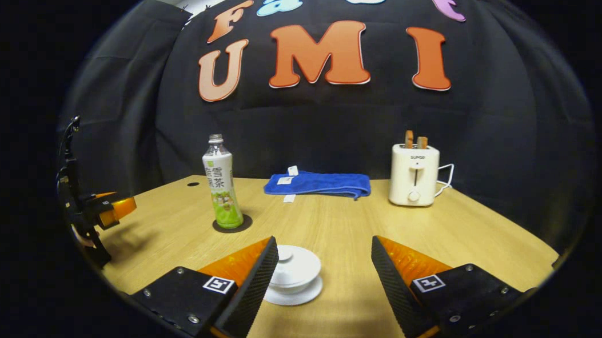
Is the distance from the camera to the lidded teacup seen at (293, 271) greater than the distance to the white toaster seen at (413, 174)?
no
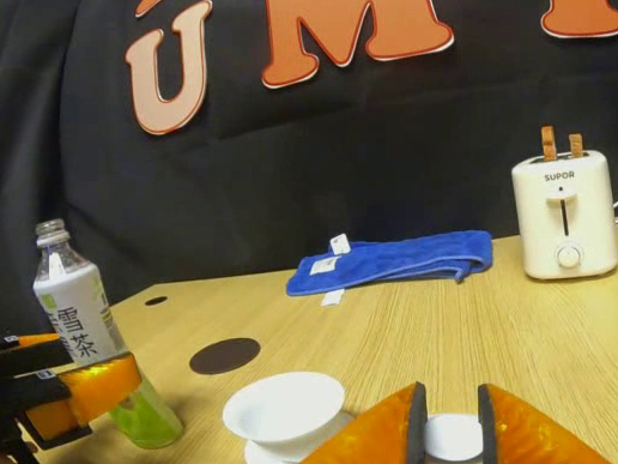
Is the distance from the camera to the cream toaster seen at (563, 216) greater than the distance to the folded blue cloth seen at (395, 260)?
no
